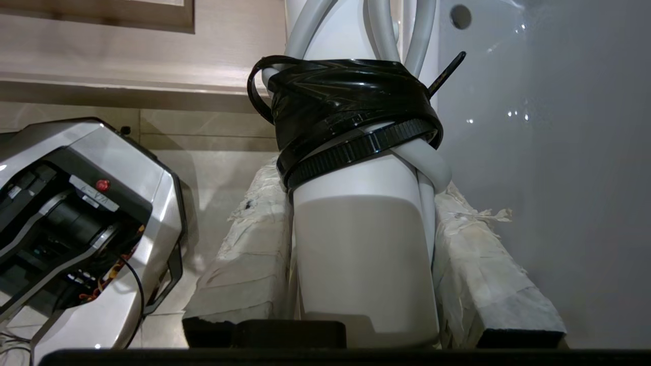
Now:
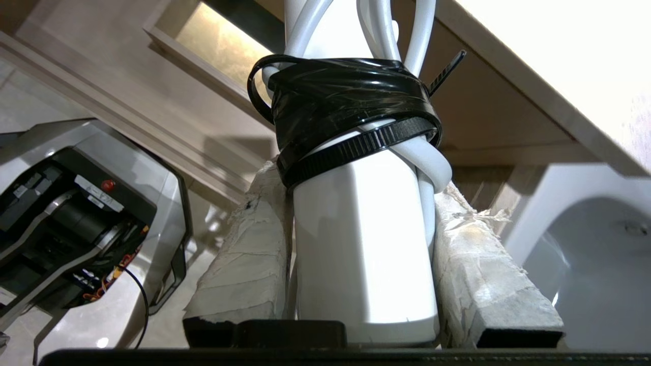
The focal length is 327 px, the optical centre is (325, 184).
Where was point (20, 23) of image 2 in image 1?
out of view
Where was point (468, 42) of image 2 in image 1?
out of view
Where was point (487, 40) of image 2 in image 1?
out of view
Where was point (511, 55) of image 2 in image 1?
out of view
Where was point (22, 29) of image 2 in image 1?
out of view
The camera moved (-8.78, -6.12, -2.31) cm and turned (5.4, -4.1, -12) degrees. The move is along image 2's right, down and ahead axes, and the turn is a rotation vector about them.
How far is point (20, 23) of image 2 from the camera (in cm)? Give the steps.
Same point in image 1: out of view, so can't triangulate
Depth by eye ≈ 72.3 cm
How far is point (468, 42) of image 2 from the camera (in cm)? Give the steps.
Same point in image 1: out of view, so can't triangulate
Depth by eye ≈ 38.1 cm
